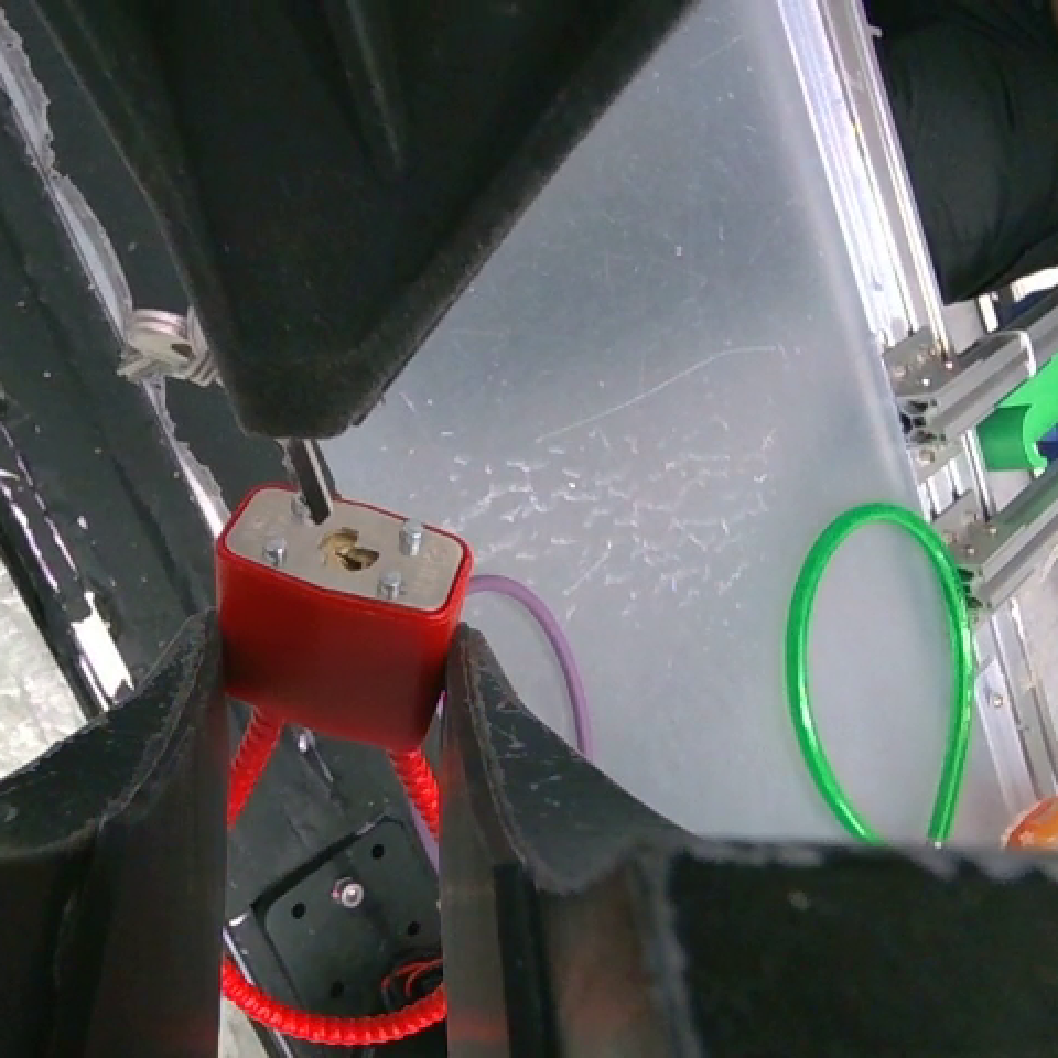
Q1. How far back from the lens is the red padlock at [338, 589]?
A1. 12.2 centimetres

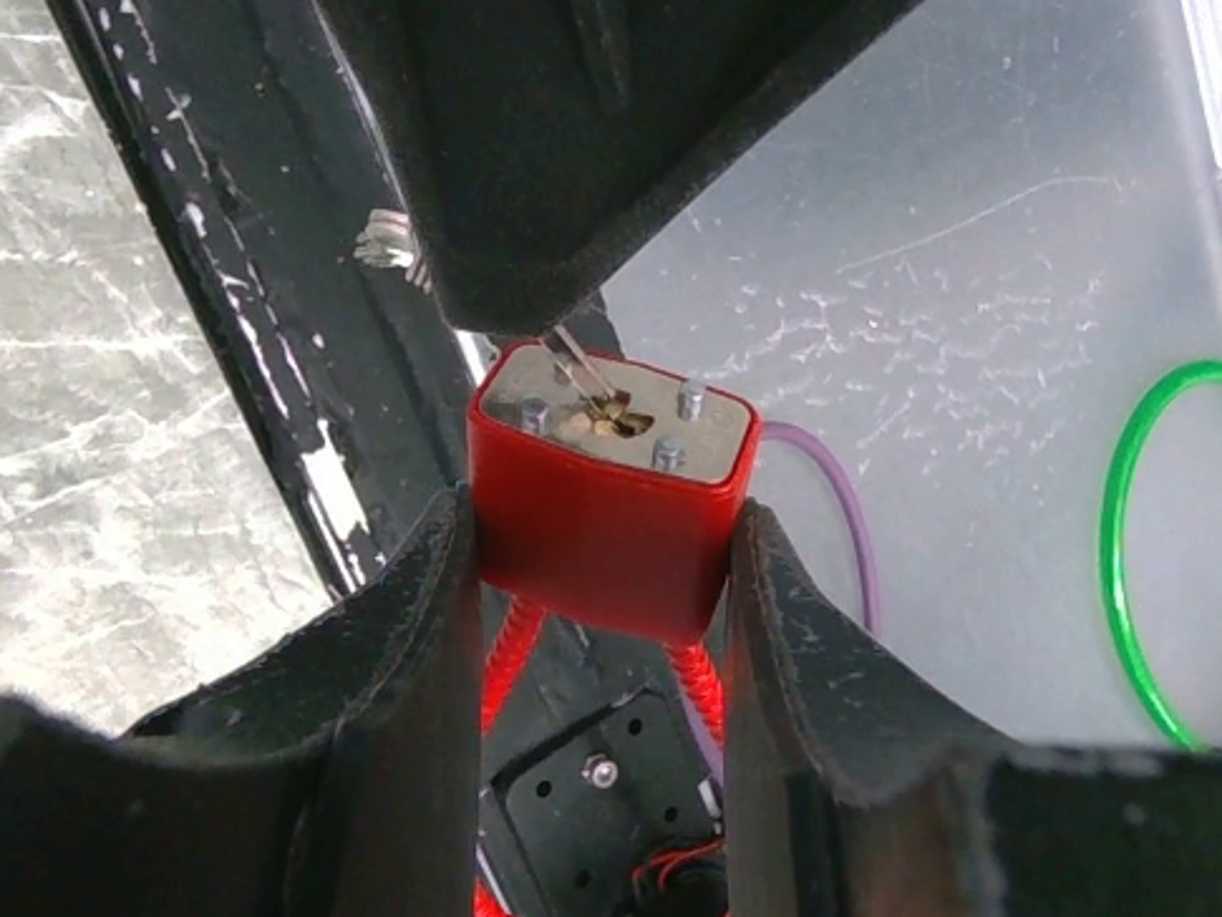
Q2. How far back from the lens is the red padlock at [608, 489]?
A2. 12.3 centimetres

